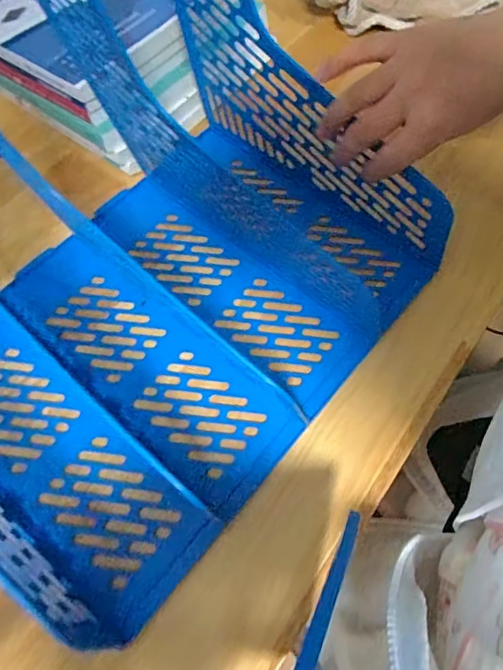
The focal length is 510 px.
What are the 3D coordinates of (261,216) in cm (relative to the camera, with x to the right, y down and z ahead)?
(1.4, -10.6, 43.3)

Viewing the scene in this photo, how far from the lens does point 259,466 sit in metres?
0.350

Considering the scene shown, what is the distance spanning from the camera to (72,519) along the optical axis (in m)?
0.358

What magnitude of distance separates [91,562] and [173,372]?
127mm

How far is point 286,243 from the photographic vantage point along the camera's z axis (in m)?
0.418

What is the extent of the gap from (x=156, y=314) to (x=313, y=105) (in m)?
0.196

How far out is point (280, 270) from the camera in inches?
16.12

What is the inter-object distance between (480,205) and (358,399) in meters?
0.189

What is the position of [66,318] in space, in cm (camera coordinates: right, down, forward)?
(-13.5, -1.9, 42.2)

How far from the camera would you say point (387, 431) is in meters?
0.346

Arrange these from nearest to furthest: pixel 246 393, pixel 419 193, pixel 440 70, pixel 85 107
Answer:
1. pixel 440 70
2. pixel 419 193
3. pixel 246 393
4. pixel 85 107

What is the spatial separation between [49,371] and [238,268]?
6.17 inches

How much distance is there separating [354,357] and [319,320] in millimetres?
40

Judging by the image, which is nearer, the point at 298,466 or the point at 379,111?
the point at 379,111

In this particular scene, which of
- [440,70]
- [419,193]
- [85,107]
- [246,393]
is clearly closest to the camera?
[440,70]

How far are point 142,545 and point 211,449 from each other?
6.8 cm

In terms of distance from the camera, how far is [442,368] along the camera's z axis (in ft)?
1.162

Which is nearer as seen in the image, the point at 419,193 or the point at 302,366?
the point at 419,193

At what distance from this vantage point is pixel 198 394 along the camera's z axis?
379mm

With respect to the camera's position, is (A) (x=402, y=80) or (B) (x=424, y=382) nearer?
(A) (x=402, y=80)

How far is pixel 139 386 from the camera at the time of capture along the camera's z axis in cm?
38.8

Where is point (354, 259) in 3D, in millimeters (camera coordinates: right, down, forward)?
(88, -65, 399)

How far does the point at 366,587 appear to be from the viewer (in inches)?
15.48
